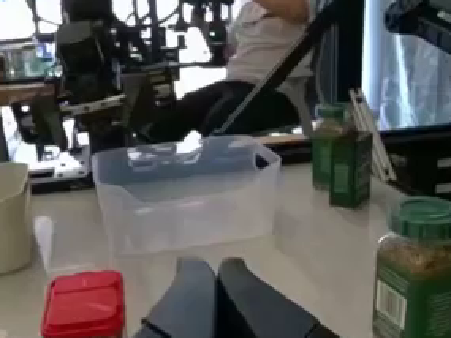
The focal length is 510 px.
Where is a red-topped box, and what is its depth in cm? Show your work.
Position in the image: (86, 316)
Endpoints: (41, 326), (124, 326)
Size in the image = 124 - 41 = 83 px
True size: about 4.9 cm
Distance = focal length * true size / size in the image = 510 * 4.9 / 83 = 30.1 cm
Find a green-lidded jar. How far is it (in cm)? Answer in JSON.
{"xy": [420, 286], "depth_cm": 31.9}
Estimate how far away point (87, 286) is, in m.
0.335
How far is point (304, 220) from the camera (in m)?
0.602
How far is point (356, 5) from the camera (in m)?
0.721
